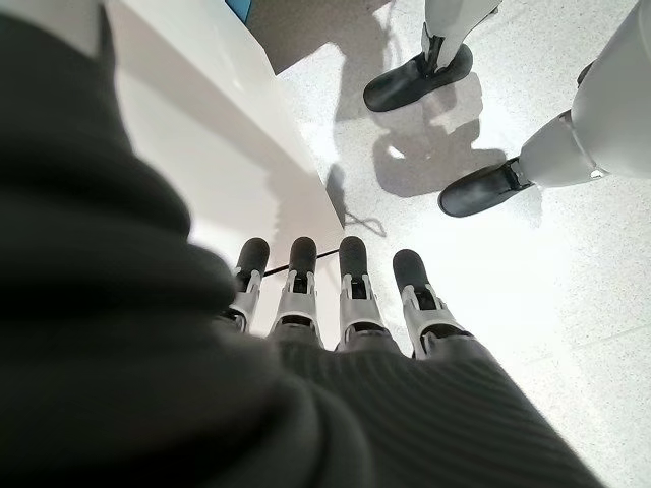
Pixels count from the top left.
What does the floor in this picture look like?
Pale with fine speckles

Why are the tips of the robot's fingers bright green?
They aren't green; they're black.

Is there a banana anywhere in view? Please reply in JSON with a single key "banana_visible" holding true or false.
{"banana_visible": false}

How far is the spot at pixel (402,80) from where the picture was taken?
roughly 509 mm

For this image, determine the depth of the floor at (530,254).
roughly 493 mm

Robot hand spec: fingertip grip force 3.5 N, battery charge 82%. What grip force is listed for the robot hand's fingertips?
3.5 N

